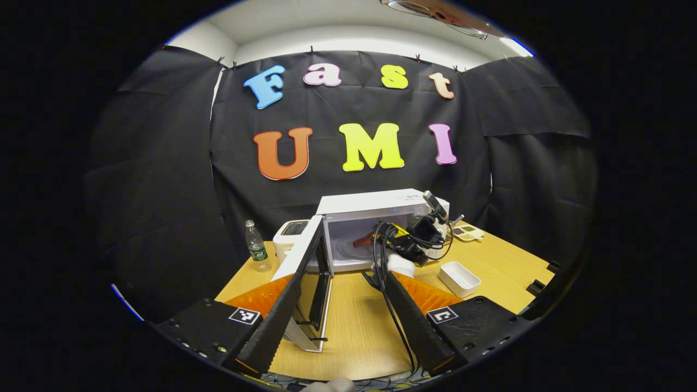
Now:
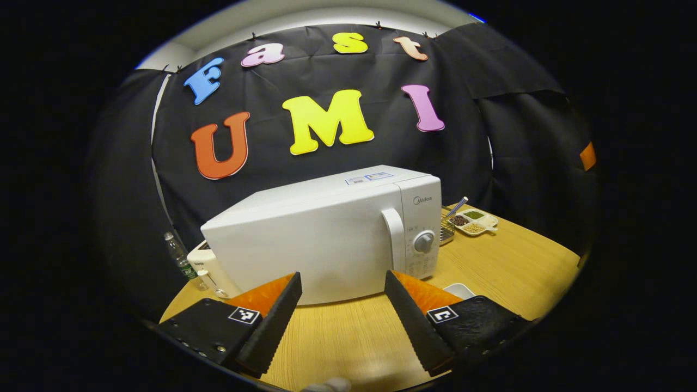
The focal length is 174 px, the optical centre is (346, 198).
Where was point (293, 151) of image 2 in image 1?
[344, 168]
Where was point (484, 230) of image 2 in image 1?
[474, 238]
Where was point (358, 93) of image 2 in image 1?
[397, 127]
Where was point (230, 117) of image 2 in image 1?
[294, 130]
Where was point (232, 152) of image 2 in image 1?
[295, 160]
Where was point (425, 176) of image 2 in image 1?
[440, 201]
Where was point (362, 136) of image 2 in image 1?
[396, 163]
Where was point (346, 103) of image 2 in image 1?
[387, 134]
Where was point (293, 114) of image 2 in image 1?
[347, 137]
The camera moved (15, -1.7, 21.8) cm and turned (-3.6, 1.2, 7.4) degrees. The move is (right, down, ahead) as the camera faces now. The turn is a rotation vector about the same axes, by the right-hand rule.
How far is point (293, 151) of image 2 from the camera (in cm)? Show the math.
Match in image 1: (344, 168)
Lens distortion: too large to triangulate
Estimated depth ≈ 62.4 cm
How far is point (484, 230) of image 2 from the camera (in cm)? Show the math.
Match in image 1: (474, 238)
Lens distortion: too large to triangulate
Estimated depth ≈ 36.5 cm
